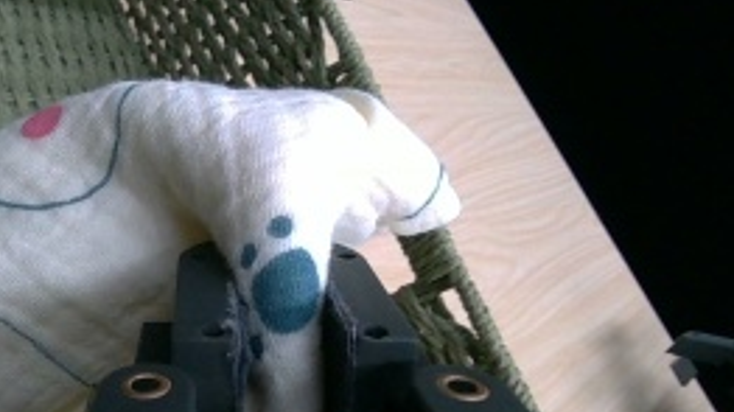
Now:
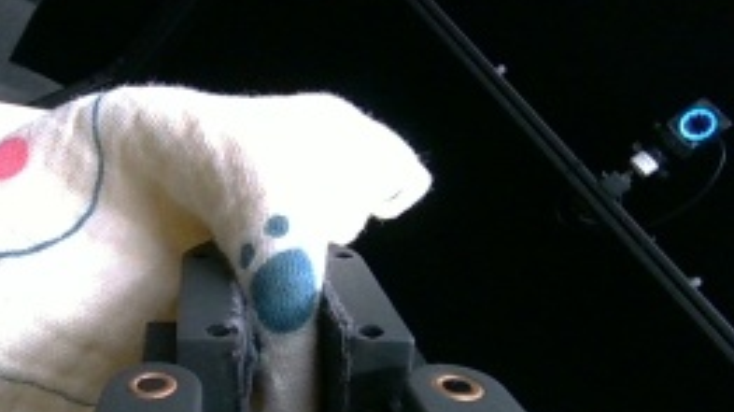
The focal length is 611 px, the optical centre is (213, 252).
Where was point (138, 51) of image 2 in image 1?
out of view
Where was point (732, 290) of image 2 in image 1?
out of view
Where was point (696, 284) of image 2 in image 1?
out of view
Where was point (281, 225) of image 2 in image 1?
moved
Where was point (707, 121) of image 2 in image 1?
out of view
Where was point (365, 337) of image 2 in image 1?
on the gripper
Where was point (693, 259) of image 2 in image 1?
out of view
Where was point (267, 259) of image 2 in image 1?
moved
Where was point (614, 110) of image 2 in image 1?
out of view
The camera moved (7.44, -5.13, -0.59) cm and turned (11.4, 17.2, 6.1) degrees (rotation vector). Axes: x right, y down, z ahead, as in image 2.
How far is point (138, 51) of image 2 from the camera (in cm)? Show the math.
In image 1: out of view, so can't triangulate
Depth ≈ 178.9 cm
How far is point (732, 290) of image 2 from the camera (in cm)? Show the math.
In image 1: out of view, so can't triangulate
Depth ≈ 111.4 cm
